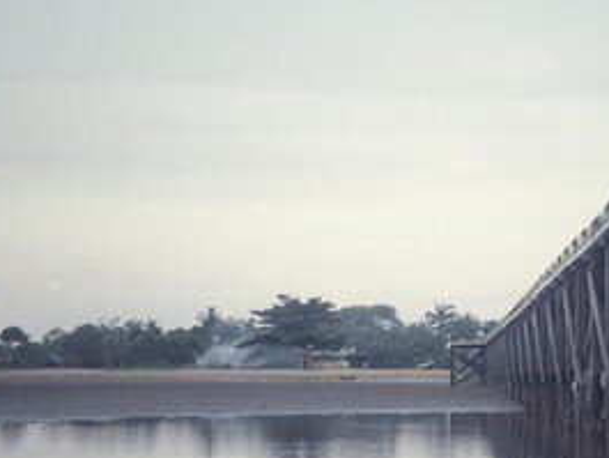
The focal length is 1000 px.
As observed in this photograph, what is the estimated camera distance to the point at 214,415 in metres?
27.5

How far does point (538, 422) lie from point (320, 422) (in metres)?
5.50

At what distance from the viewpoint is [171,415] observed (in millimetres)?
27680

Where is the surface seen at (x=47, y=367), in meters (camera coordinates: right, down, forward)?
(-17.76, 9.74, 71.85)

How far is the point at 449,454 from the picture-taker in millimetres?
15961

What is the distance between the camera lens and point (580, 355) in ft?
64.2

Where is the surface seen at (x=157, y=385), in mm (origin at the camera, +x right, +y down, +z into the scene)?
(-6139, 6645, 42844)

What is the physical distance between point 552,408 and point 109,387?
2215 cm

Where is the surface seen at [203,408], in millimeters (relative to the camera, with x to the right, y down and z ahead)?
(-3021, 5443, 30437)

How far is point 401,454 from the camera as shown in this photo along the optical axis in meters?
15.9

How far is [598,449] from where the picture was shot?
15.6 metres

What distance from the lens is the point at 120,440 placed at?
62.9ft

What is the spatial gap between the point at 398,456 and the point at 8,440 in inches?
319

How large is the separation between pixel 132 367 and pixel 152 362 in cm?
550

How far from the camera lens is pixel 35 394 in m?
37.3

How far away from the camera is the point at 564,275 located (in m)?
21.9
